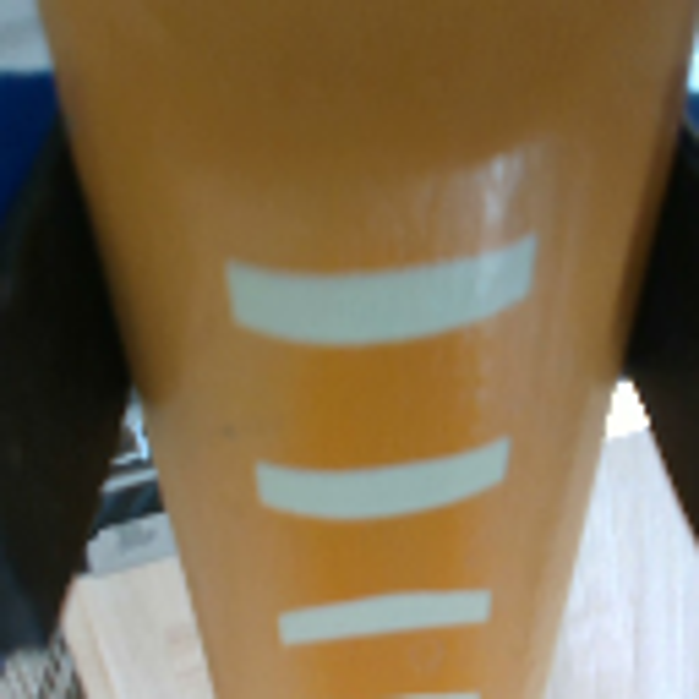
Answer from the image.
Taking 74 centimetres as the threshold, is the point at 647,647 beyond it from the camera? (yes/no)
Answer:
No
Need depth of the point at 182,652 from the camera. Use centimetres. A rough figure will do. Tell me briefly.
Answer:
35 centimetres.
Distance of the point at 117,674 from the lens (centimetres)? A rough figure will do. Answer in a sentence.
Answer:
The camera is 36 centimetres from the point at 117,674.
